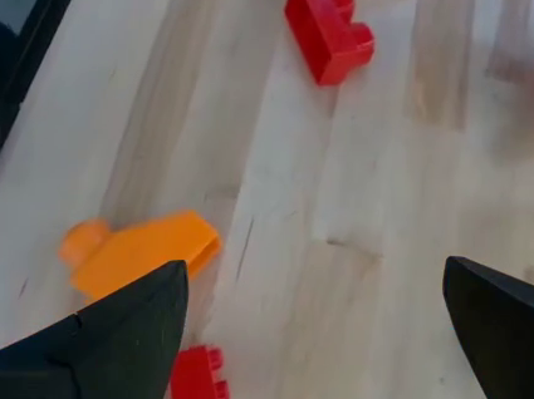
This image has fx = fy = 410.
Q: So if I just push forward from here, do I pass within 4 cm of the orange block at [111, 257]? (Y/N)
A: N.
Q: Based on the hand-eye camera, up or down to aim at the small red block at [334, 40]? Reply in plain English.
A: Move the hand up.
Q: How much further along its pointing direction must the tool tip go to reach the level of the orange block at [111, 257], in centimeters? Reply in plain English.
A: 7.9 cm forward.
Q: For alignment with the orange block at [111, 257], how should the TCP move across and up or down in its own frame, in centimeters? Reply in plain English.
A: Go 9.5 cm to the left and 3.3 cm down.
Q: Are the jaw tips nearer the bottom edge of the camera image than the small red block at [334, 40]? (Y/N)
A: Y.
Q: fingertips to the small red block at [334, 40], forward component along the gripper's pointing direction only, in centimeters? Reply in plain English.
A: Estimated 16.9 cm.
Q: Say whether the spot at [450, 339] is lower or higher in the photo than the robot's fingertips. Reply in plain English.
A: In the photo, the spot at [450, 339] appears lower than the robot's fingertips.
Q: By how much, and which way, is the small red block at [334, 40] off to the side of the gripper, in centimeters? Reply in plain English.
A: That's 1.8 cm to the right.
